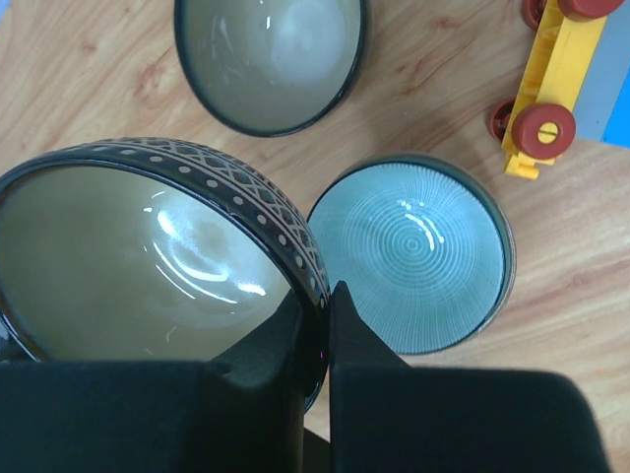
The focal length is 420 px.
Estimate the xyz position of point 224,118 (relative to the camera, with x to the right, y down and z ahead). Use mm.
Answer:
(-55, -72, 263)

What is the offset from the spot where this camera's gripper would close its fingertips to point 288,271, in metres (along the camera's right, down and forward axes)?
(-0.009, -0.010, -0.043)

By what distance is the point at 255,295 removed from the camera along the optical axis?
0.164 metres

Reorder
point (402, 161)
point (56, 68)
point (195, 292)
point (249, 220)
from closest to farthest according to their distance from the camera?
point (249, 220)
point (195, 292)
point (402, 161)
point (56, 68)

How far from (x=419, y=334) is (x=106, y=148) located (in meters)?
0.197

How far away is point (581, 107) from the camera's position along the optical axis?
0.202m

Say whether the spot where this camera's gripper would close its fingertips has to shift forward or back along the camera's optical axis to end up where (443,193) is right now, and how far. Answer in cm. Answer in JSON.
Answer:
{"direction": "forward", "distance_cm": 6.9}

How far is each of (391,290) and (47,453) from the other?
0.244 meters

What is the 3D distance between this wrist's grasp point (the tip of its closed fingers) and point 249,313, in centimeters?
3.4

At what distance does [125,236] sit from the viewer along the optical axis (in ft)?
0.523

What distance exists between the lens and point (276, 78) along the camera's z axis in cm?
28.1

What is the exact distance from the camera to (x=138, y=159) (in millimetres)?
105

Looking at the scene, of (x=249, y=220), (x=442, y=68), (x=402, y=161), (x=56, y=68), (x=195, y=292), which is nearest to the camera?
(x=249, y=220)

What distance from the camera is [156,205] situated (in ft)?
0.513

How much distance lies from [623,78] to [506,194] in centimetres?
9.0

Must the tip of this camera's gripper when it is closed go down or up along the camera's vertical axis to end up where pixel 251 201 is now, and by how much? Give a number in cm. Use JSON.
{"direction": "up", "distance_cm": 2.8}

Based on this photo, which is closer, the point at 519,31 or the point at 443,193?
the point at 443,193

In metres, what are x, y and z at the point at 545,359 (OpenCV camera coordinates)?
(0.159, 0.084, 0.282)

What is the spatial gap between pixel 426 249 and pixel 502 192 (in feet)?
0.218

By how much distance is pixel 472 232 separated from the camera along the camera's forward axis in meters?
0.222

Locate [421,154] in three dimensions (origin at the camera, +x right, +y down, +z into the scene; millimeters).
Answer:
(56, -43, 220)

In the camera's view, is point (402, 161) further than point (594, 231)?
No

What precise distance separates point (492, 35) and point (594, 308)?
7.17 inches

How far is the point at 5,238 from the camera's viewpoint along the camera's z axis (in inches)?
5.37

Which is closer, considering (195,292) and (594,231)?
(195,292)

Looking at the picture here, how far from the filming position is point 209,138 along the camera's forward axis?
1.165 ft

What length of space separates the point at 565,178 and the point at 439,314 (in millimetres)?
114
